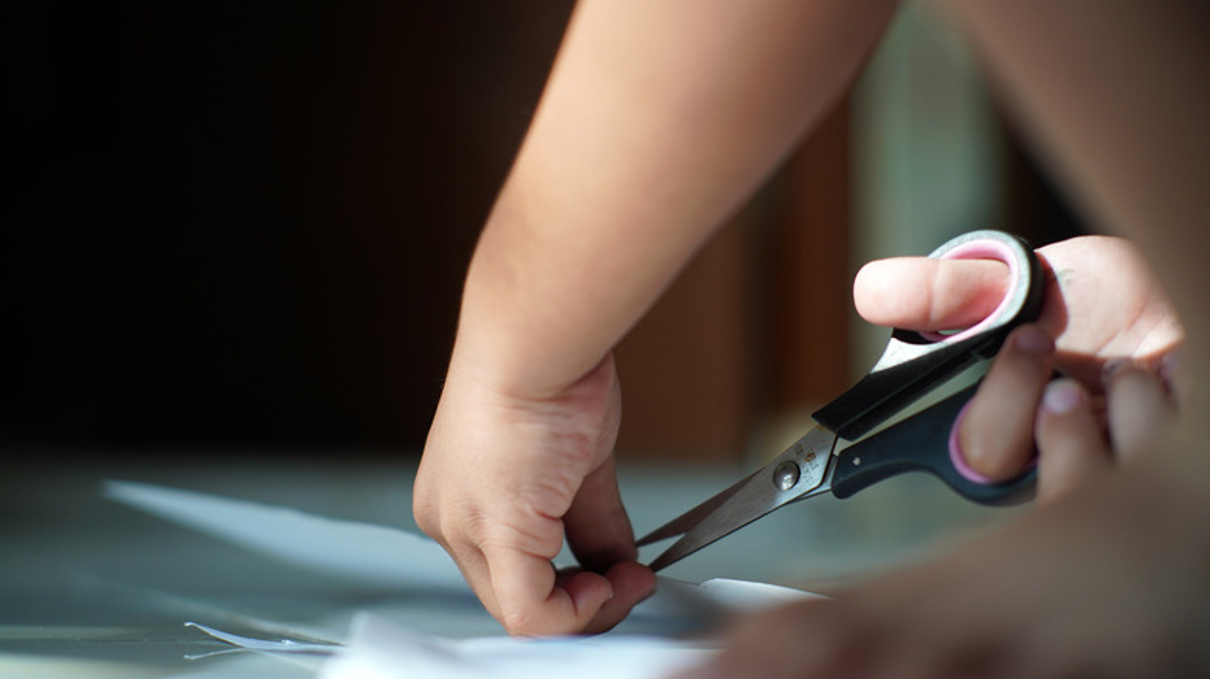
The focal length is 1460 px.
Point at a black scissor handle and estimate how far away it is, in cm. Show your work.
Position in the image: (939, 351)
Edge pixels: (836, 433), (1033, 255)
Size in pixels = sqrt((1033 - 836)^2 + (433 - 255)^2) = 266 px
True size: about 8.2 cm
Distance from the camera = focal length * true size / size in pixels = 1460 * 8.2 / 266 = 45.0 cm
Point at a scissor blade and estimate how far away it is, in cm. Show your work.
Position in the image: (754, 496)
Edge pixels: (650, 565), (835, 444)
Size in pixels = sqrt((835 - 650)^2 + (565 - 444)^2) = 221 px
True size: about 7.2 cm
Distance from the camera = focal length * true size / size in pixels = 1460 * 7.2 / 221 = 47.6 cm
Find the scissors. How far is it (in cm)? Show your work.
Position in the image: (877, 408)
Edge pixels: (653, 569), (1041, 296)
Size in pixels = sqrt((1041 - 653)^2 + (569 - 296)^2) = 474 px
True size: about 14.7 cm
Distance from the camera = focal length * true size / size in pixels = 1460 * 14.7 / 474 = 45.3 cm
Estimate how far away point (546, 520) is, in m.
0.481
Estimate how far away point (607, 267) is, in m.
0.404
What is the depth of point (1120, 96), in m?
0.301
